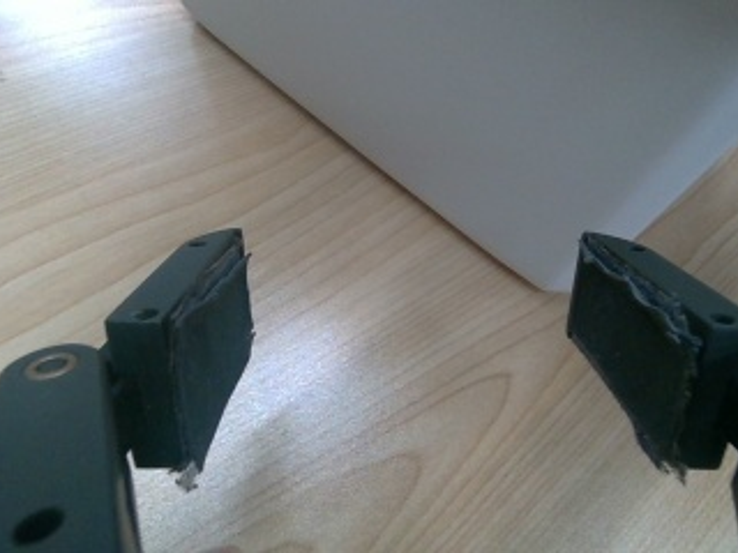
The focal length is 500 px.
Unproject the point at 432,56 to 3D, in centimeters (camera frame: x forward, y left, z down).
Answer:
(15.0, -1.9, -6.6)

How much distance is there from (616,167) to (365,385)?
0.10 metres

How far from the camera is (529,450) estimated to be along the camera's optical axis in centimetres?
15.2

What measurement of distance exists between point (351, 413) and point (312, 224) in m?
0.07

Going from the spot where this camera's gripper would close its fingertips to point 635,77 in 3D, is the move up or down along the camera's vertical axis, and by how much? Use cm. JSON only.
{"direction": "up", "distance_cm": 4.2}

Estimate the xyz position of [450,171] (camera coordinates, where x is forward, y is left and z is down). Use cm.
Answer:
(17.1, -2.8, -3.6)

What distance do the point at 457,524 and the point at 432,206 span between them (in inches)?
4.22

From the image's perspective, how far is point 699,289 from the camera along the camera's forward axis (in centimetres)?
8.0

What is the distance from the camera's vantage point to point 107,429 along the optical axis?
0.06m

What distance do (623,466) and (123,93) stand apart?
22.7 centimetres

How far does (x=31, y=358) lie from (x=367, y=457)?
0.10 m

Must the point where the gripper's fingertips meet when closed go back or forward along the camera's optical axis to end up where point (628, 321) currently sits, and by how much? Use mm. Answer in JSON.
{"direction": "back", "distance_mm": 19}

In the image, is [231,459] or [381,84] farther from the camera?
[381,84]

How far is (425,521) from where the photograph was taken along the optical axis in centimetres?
13.8

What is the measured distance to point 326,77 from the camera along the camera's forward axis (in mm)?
186

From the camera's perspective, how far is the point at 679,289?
0.08 m

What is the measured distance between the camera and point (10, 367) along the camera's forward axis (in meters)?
0.07

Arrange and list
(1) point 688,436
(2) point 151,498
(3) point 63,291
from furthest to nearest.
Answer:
1. (3) point 63,291
2. (2) point 151,498
3. (1) point 688,436

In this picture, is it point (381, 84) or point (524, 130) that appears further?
point (381, 84)

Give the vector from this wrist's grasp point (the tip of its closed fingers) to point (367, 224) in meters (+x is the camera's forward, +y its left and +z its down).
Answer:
(0.078, 0.007, -0.015)

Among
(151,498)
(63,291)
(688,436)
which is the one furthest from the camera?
(63,291)

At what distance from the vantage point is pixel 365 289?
17.3cm

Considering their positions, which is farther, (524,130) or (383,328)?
(383,328)

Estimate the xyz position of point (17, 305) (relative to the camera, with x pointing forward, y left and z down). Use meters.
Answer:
(0.153, 0.107, 0.009)

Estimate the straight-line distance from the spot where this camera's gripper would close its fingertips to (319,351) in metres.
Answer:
0.06

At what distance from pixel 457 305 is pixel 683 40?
0.324ft

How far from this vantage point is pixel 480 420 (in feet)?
0.51
